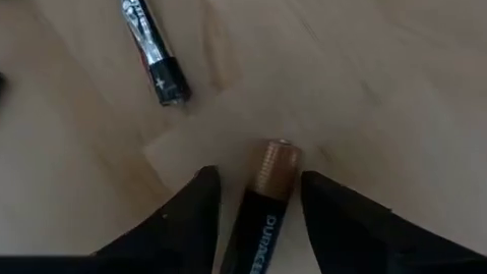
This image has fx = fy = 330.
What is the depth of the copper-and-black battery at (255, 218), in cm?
9.5
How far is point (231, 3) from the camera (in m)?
0.098
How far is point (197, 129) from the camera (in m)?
0.099
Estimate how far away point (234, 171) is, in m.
0.100
